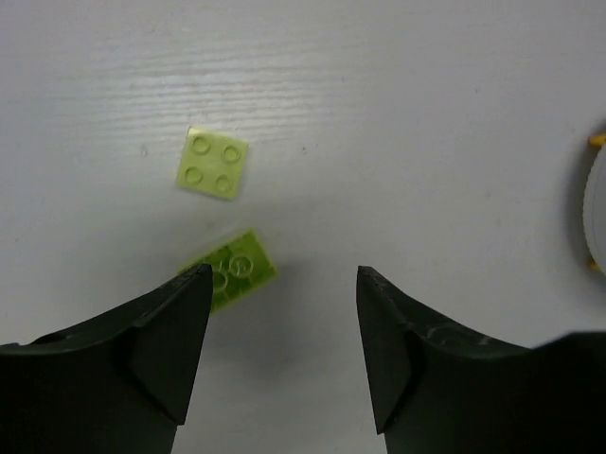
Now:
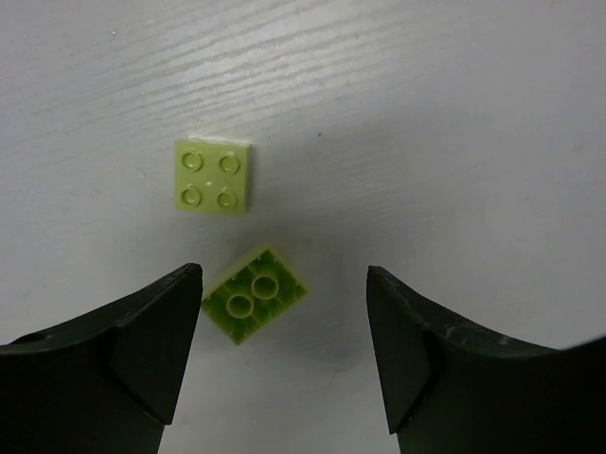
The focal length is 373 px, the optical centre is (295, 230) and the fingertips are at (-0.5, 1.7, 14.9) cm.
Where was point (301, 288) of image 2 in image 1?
[272, 271]
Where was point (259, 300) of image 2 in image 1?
[234, 277]
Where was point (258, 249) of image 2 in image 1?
[242, 230]
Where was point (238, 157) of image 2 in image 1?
[239, 150]
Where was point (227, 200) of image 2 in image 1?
[223, 185]
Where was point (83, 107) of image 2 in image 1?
[106, 84]
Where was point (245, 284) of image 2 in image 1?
[223, 261]
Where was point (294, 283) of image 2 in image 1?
[267, 265]
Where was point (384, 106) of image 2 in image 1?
[356, 135]
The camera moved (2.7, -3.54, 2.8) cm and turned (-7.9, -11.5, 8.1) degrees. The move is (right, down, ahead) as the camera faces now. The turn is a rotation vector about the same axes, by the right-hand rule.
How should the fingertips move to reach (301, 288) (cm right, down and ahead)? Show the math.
In image 1: (272, 271)
Lens distortion: small
Corrected for the turn = (272, 271) rotated by (7.9, 11.5, -8.1) degrees = (349, 217)
Shift in y = 217 - 288 = -71 px
Pixels from centre = 217 - 230 = -13 px
Depth = (focal length * move down - pixels from centre * move ahead) / shift = (373 * (-3.54) - (-13) * 2.8) / (-71) = (-1320.42 - (-36.4)) / (-71) = -1284.02 / (-71) = 18.1 cm
Right of the camera = (x - centre x) * depth / focal length = (301 - 295) * 18.1 / 373 = 0.3 cm
Down from the camera = (y - centre y) * depth / focal length = (288 - 230) * 18.1 / 373 = 2.8 cm
From the fingertips = (right, down, depth) - fingertips = (0.3, 2.8, 18.1) - (-0.5, 1.7, 14.9) = (0.8, 1.1, 3.2) cm
Between the fingers? no
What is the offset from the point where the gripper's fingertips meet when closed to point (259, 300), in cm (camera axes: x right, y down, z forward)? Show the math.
In image 1: (234, 277)
Lens distortion: small
Corrected for the turn = (234, 277) rotated by (7.9, 11.5, -8.1) degrees = (313, 228)
Shift in y = 228 - 300 = -72 px
Pixels from centre = 228 - 230 = -2 px
Depth = (focal length * move down - pixels from centre * move ahead) / shift = (373 * (-3.54) - (-2) * 2.8) / (-72) = (-1320.42 - (-5.6)) / (-72) = -1314.82 / (-72) = 18.3 cm
Right of the camera = (x - centre x) * depth / focal length = (259 - 295) * 18.3 / 373 = -1.8 cm
Down from the camera = (y - centre y) * depth / focal length = (300 - 230) * 18.3 / 373 = 3.4 cm
From the fingertips = (right, down, depth) - fingertips = (-1.8, 3.4, 18.3) - (-0.5, 1.7, 14.9) = (-1.3, 1.7, 3.4) cm
Between the fingers? no
